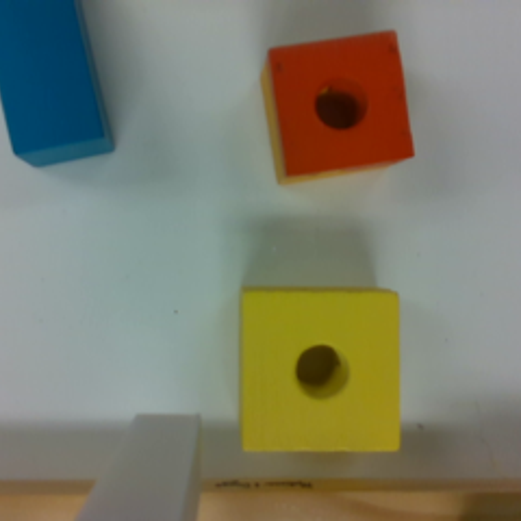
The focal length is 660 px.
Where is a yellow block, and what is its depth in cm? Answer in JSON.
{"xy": [320, 348], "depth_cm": 22.8}
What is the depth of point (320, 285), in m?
0.239
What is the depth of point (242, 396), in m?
0.212
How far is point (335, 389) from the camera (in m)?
0.213
